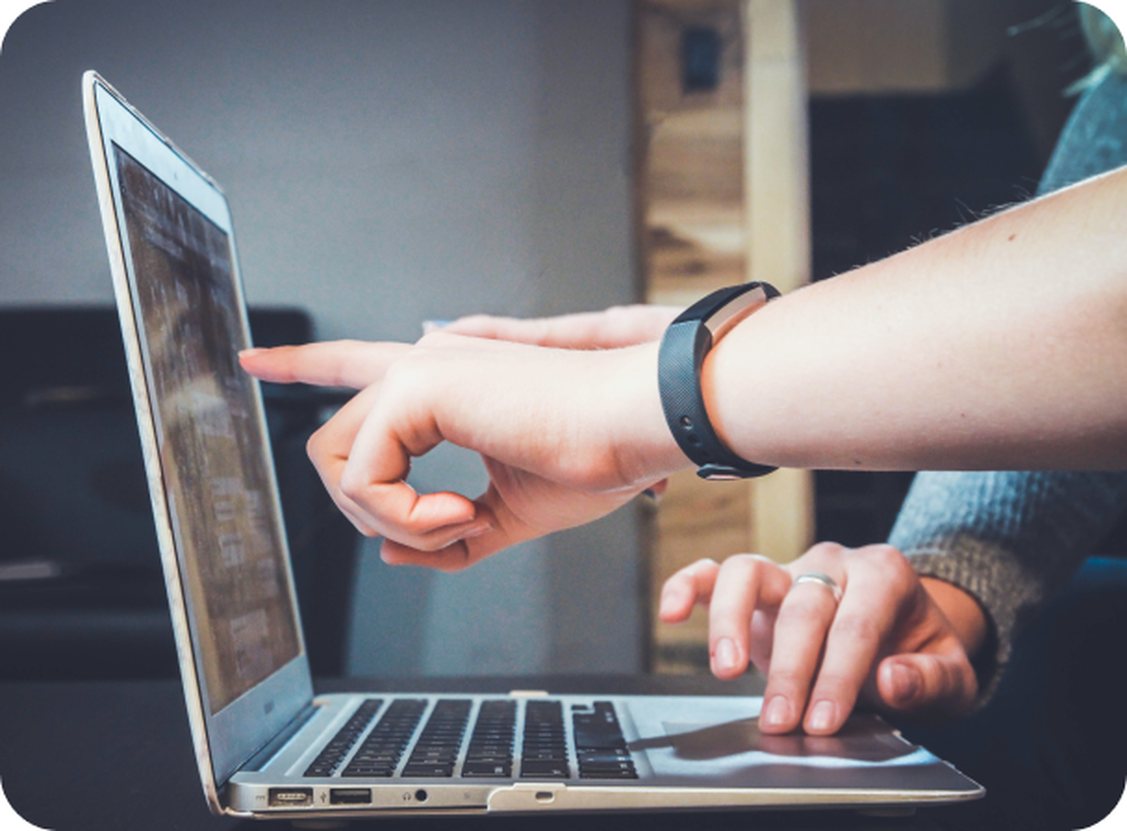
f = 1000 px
Question: Estimate the camera's range to the knitted sleeve cuff at x=988, y=592.
Answer: 36 centimetres

Question: Guess how far the laptop keyboard at x=484, y=741 is from the lens.
Answer: 27 centimetres

Question: In this image, which is closer: the laptop screen at x=208, y=434 or the surface at x=1022, y=303?
Answer: The surface at x=1022, y=303

Question: The surface at x=1020, y=344 vs the laptop trackpad at x=757, y=752, which is nearer the lens?
Answer: The surface at x=1020, y=344

Question: The surface at x=998, y=564 or the surface at x=799, y=373, which one's closer?
Answer: The surface at x=799, y=373

